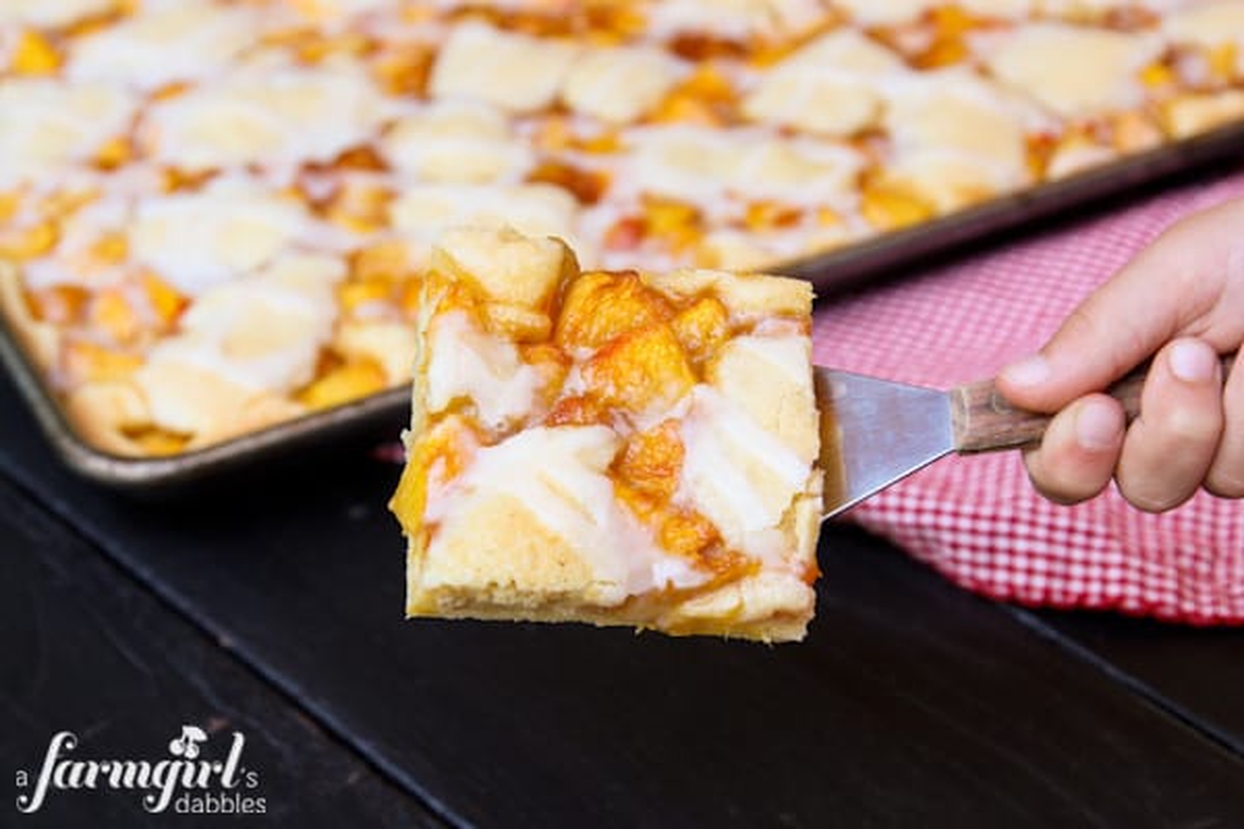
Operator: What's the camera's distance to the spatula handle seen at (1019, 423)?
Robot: It's about 18.6 inches away.
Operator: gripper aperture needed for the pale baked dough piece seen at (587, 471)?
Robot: I'd say 2.7 inches.
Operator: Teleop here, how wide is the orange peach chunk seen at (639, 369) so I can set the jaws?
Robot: I'd say 0.7 inches.
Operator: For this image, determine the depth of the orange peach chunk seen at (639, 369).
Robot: 18.0 inches, roughly.
